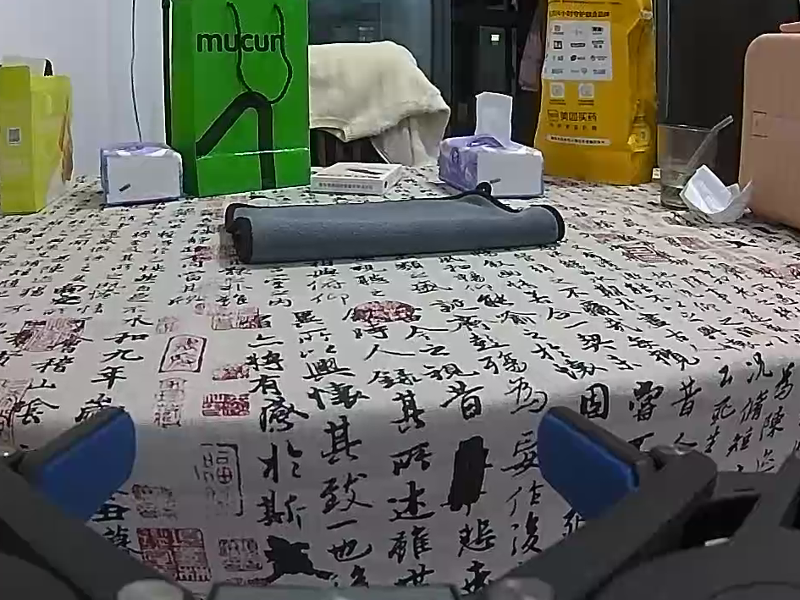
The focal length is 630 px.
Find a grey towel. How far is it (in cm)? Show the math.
Position in the image: (470, 222)
Edges: (231, 234), (561, 219)
Apparent span = sqrt((561 - 231)**2 + (234 - 219)**2) = 330 px
Actual span ~ 29.4 cm
Distance from the camera = focal length * actual span / apparent span = 630 * 29.4 / 330 = 56.1 cm
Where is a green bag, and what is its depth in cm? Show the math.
Position in the image: (240, 46)
Edges: (169, 92), (307, 90)
Apparent span = sqrt((307 - 169)**2 + (92 - 90)**2) = 138 px
Actual span ~ 18.5 cm
Distance from the camera = focal length * actual span / apparent span = 630 * 18.5 / 138 = 84.5 cm
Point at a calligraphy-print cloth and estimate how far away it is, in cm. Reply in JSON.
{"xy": [339, 420], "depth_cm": 27.9}
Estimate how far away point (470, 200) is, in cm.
69.6
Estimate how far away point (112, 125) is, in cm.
195.1
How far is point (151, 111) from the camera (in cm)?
198.6
